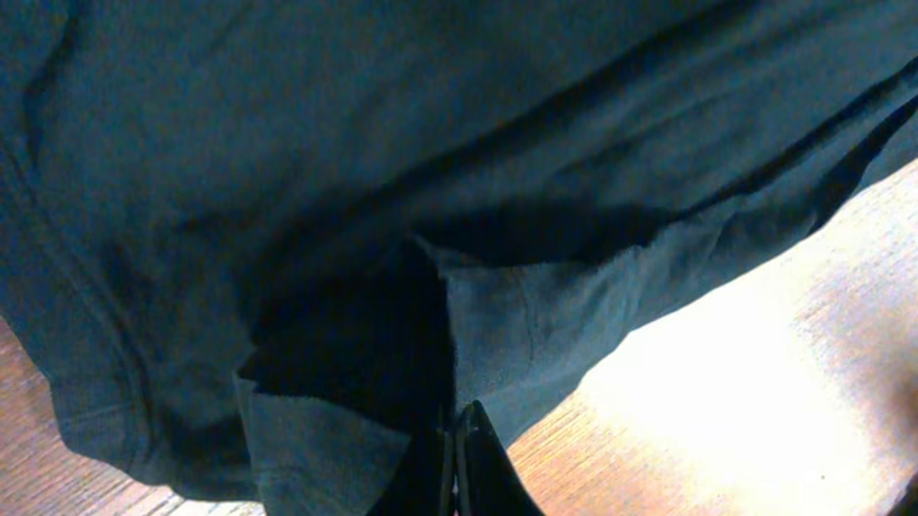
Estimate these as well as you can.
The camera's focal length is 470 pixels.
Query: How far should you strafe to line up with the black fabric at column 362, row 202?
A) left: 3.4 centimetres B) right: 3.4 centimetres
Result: A)
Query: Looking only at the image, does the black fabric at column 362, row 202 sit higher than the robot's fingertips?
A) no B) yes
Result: B)
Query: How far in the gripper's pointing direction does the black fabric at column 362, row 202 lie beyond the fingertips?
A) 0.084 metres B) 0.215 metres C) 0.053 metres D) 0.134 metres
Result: A)
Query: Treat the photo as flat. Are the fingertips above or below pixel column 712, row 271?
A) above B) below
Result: B)
